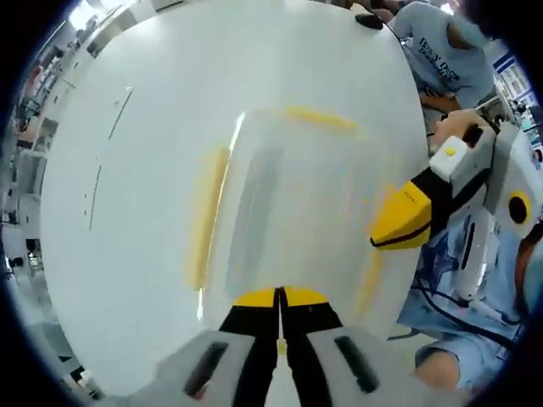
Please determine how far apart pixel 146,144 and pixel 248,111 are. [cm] 16.2 centimetres
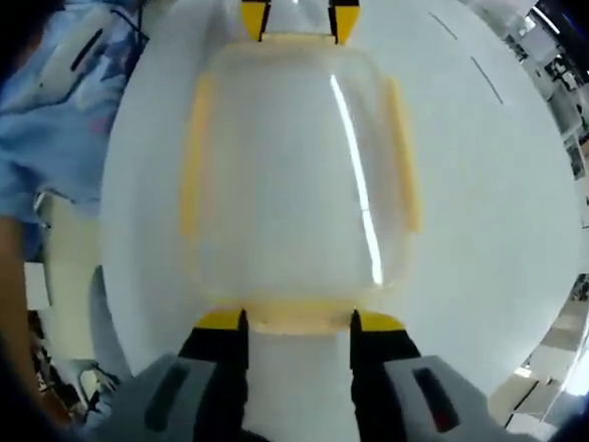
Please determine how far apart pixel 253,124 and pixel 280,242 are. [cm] 9.3 centimetres
